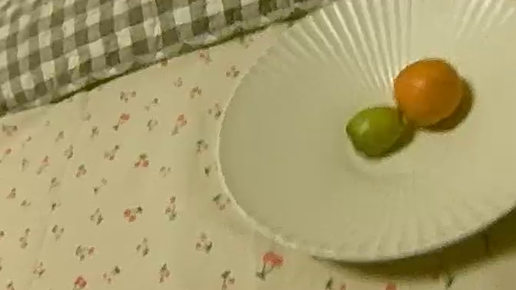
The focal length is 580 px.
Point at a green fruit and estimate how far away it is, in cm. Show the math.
Position in the image: (377, 128)
Endpoints: (353, 143), (401, 116)
Apparent size = √((401 - 353)² + (143 - 116)²) = 55 px
Physical size ≈ 3.3 cm
Depth = focal length × physical size / apparent size = 580 × 3.3 / 55 = 34.8 cm
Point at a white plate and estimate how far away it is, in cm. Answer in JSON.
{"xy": [295, 176], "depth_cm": 33.9}
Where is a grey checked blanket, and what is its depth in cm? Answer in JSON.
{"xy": [108, 3], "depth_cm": 48.7}
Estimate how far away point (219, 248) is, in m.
0.349
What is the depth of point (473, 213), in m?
0.272
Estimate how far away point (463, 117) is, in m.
0.341
